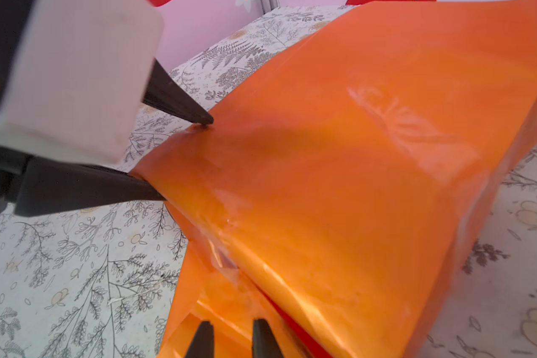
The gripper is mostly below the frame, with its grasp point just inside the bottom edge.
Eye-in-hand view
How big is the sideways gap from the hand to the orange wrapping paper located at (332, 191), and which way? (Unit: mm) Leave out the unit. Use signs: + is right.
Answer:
35
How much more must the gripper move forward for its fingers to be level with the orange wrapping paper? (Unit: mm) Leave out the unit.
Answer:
28
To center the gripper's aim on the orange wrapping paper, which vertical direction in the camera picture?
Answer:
up
